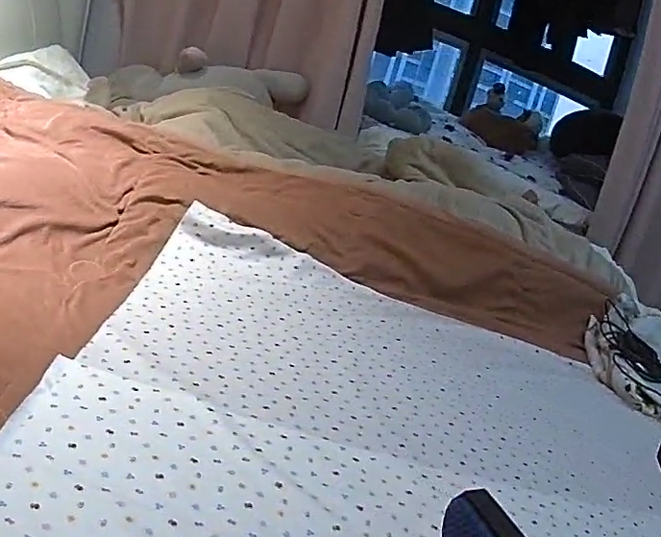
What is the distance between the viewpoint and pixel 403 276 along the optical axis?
3.578ft

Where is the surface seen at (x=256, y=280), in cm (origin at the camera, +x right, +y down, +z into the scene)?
(-11.9, 2.0, 93.7)

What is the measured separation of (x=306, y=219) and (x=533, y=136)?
69.83 inches

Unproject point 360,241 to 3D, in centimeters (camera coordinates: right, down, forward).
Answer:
(5.6, -4.9, 108.1)

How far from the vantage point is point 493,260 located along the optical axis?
3.764 ft

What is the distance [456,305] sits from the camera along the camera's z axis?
1117mm

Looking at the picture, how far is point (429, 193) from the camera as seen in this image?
1207 mm

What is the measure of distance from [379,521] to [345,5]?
1485 millimetres

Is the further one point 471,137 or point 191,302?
point 471,137

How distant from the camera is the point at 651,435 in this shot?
2.939 feet

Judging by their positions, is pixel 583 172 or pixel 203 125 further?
pixel 583 172

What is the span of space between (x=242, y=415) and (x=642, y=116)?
1687mm

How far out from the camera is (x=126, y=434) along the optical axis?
0.499 metres

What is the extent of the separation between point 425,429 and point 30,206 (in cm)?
63.6

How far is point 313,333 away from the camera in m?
0.851

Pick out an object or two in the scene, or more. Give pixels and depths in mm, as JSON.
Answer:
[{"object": "orange duvet", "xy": [8, 210], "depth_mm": 764}, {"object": "white dotted sheet", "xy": [296, 441], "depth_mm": 586}]

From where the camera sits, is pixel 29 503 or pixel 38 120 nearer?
pixel 29 503

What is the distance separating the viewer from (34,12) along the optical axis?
1.328m
